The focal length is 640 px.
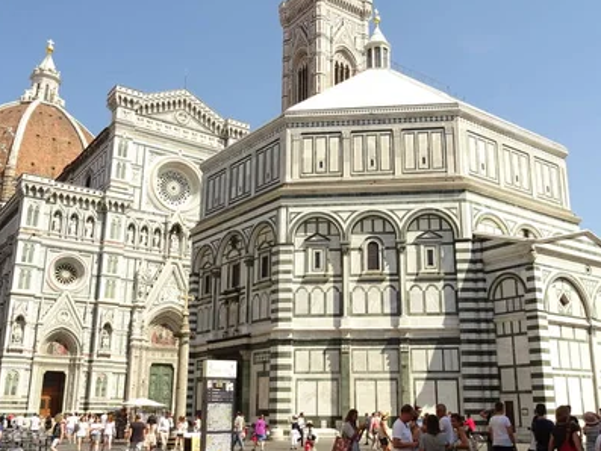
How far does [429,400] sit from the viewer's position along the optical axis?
2314cm

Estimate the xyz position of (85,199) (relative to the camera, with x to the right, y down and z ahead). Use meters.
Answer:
(-16.43, -2.04, 49.63)

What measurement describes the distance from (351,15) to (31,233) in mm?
35523

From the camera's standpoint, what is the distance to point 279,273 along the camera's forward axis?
25.3 meters

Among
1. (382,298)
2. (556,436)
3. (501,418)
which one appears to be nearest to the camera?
(556,436)

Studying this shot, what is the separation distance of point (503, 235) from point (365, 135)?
6995 millimetres

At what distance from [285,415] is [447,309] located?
725 cm

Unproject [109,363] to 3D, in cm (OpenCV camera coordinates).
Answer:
(-1375, 1000, 4666)

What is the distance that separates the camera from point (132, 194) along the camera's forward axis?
170 ft

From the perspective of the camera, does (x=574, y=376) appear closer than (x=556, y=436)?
No

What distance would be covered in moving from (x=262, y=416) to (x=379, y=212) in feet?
30.0

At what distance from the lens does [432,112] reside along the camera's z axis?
1040 inches

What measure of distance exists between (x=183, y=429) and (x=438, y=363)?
9.41 m

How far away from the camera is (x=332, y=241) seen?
25.4 meters

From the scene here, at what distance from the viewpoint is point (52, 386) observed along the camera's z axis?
45.9 m

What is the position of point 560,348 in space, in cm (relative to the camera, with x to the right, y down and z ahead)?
(951, 450, 2298)

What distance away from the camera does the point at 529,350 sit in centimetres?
2248

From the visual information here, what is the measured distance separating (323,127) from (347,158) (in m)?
1.77

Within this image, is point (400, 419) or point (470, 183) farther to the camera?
point (470, 183)

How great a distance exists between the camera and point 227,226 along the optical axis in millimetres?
29550

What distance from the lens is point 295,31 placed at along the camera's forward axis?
206ft

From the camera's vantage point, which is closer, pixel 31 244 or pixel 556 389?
pixel 556 389

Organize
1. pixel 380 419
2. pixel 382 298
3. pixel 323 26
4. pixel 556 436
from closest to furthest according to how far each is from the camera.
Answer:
pixel 556 436 < pixel 380 419 < pixel 382 298 < pixel 323 26
